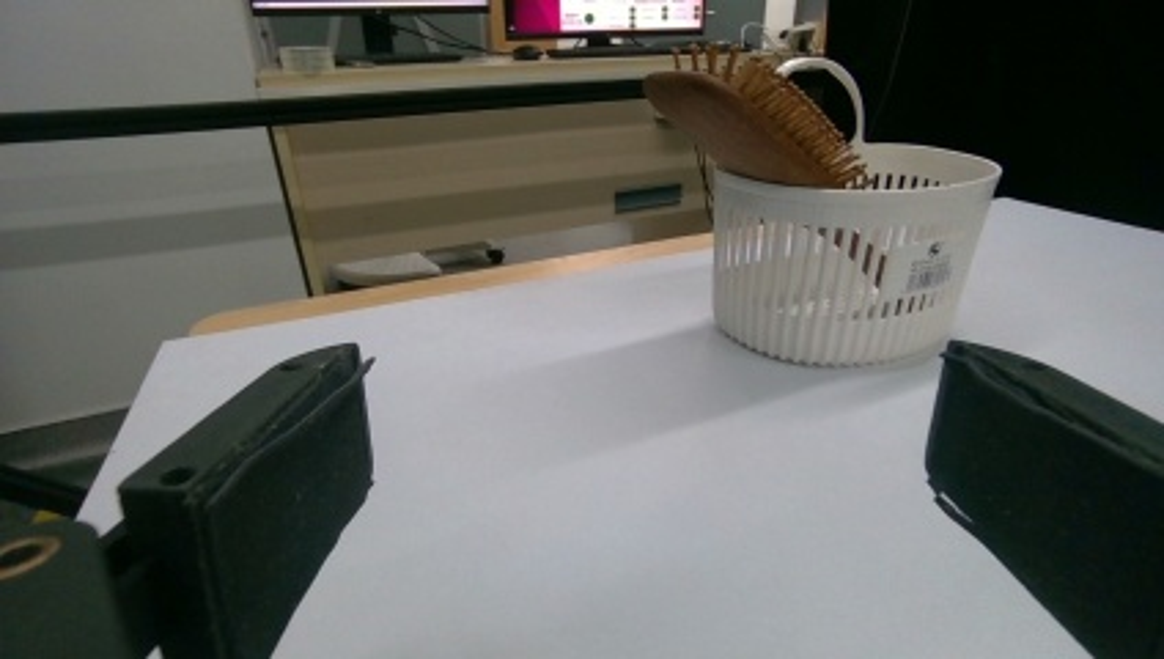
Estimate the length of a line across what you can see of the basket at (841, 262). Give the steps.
Physical span ≈ 14.5 cm
Edge pixels: (714, 180), (970, 264)
Span in pixels = √((970 - 714)² + (264 - 180)²) = 269 px
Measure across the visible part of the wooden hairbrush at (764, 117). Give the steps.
Physical span ≈ 5.0 cm
Edge pixels: (720, 166), (792, 87)
Span in pixels = √((792 - 720)² + (166 - 87)²) = 107 px
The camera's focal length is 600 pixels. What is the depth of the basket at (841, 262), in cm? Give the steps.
Depth = focal length × physical span / span in pixels = 600 × 14.5 / 269 = 32.3 cm
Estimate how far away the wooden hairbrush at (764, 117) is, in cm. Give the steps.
Depth = focal length × physical span / span in pixels = 600 × 5.0 / 107 = 28.0 cm
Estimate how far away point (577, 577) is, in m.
0.208
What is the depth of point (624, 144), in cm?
155.8
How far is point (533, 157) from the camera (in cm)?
148.3
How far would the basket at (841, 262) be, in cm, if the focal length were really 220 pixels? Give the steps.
Depth = focal length × physical span / span in pixels = 220 × 14.5 / 269 = 11.9 cm
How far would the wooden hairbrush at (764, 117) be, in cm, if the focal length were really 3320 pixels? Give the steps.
Depth = focal length × physical span / span in pixels = 3320 × 5.0 / 107 = 155.1 cm
